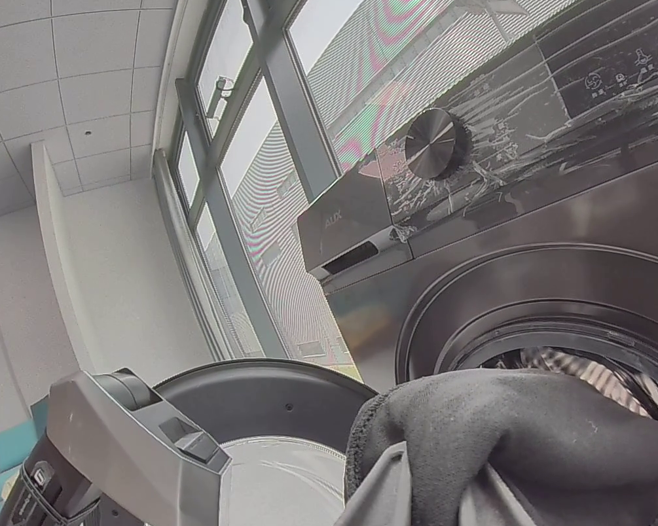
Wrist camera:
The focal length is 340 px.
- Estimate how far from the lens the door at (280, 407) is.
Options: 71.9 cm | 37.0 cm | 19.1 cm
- 37.0 cm
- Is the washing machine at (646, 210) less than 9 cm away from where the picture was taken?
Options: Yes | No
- No
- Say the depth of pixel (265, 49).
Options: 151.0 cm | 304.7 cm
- 151.0 cm
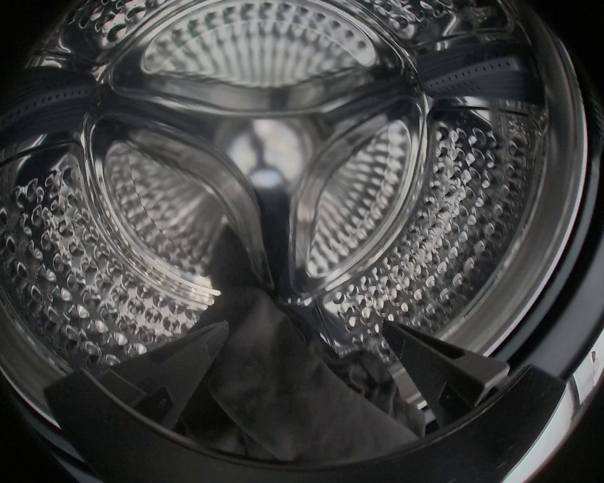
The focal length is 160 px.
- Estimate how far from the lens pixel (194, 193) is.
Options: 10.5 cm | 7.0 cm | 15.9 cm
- 15.9 cm
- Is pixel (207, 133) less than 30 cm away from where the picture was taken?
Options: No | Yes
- Yes
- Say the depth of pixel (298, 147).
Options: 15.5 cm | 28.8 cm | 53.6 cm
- 15.5 cm
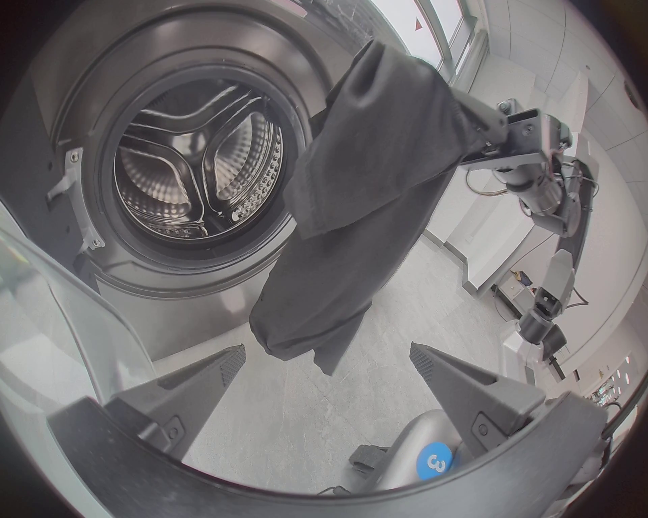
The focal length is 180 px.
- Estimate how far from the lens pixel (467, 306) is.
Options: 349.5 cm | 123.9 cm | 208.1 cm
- 123.9 cm
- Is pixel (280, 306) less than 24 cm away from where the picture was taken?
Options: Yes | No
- Yes
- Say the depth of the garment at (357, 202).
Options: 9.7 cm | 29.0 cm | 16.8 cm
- 9.7 cm
